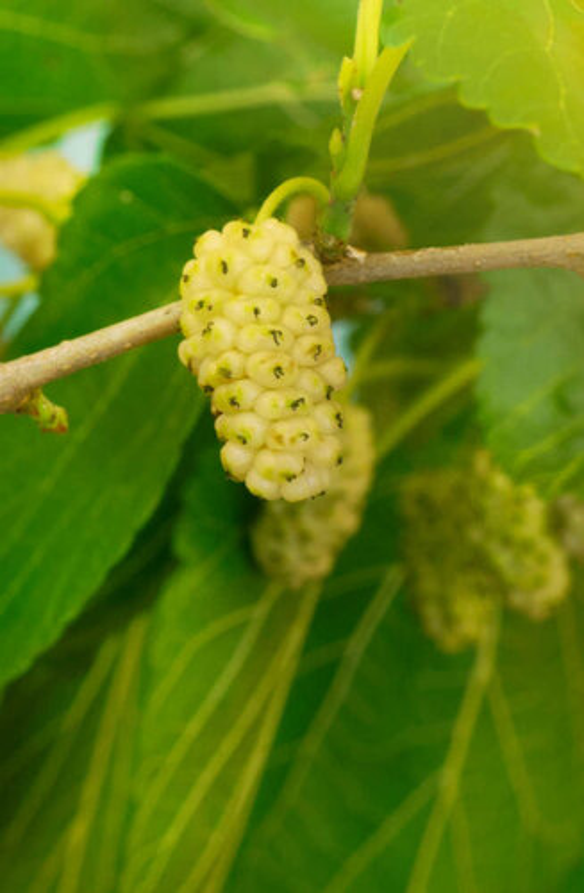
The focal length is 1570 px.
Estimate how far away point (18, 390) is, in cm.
13.4
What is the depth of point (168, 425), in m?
0.179
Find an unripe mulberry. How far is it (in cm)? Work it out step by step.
Pixel: (265, 356)
Endpoints: (236, 224), (297, 499)
Size in the image = sqrt((297 - 236)**2 + (499 - 224)**2) = 282 px
Real size ~ 2.4 cm
Depth = focal length * real size / size in the image = 1570 * 2.4 / 282 = 13.4 cm
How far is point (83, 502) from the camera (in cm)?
17.6
